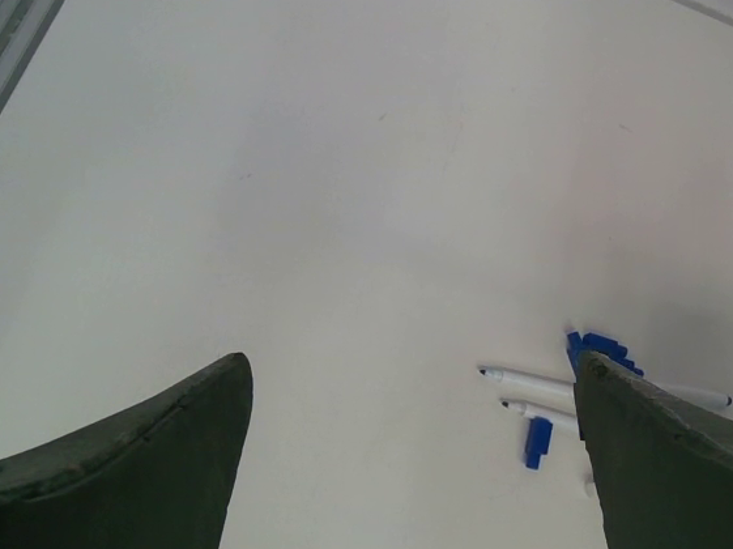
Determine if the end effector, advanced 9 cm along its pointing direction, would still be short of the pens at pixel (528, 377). yes
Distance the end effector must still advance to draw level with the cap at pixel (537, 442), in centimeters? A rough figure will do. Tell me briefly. Approximately 9 cm.
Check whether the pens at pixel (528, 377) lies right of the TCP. yes
